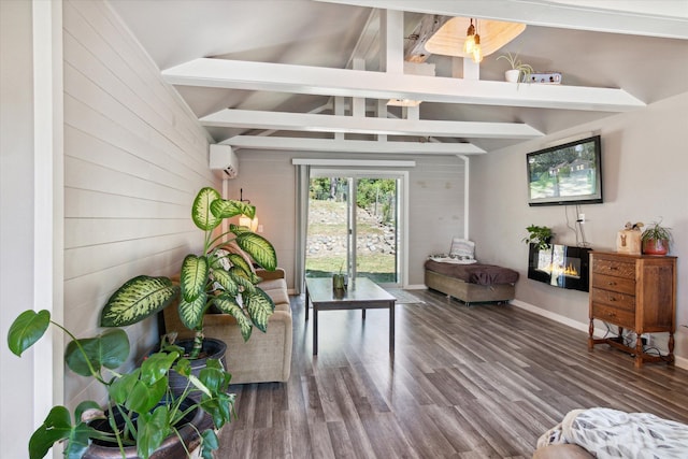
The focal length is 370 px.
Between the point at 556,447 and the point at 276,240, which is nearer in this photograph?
the point at 556,447

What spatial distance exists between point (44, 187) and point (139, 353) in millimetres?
1524

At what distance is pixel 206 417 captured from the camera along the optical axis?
1.58 meters

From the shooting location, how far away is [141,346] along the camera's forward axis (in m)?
2.61

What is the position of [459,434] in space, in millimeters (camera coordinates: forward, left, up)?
(2266, -710, -1262)

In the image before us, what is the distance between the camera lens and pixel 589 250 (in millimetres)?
4273

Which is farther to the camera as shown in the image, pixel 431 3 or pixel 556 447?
pixel 431 3

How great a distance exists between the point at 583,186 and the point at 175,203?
14.8 feet

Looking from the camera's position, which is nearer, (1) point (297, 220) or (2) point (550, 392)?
(2) point (550, 392)

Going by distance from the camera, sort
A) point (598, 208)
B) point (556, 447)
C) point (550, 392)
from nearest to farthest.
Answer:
point (556, 447), point (550, 392), point (598, 208)

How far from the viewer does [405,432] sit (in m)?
2.29

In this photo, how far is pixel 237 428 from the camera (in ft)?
7.61

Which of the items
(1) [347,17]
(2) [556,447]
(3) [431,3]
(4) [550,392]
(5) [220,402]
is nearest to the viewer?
(2) [556,447]

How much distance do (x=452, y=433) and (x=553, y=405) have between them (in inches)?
34.8

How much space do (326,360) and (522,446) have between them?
5.89ft

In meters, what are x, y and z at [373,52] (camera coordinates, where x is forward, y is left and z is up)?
(4.33, -0.35, 2.08)

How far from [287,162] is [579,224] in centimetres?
455

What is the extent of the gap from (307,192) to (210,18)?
413 centimetres

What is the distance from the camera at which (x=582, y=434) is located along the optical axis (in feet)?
3.86

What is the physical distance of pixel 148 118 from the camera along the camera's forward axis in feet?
8.55

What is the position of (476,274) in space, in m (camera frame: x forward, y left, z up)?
(5.53, -1.99, -0.68)

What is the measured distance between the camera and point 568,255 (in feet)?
14.9

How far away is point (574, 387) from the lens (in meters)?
2.91
